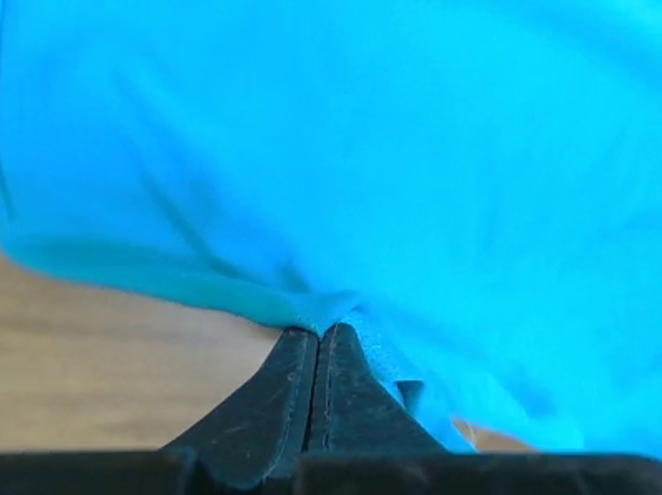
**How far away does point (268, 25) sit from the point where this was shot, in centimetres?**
24.5 centimetres.

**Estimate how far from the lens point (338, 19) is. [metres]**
0.255 metres.

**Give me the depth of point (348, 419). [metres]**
0.088 metres.

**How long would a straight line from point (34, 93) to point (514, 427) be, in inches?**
10.6 inches.

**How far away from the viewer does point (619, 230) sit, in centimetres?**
34.1 centimetres.

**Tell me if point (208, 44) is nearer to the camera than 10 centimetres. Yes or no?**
No.

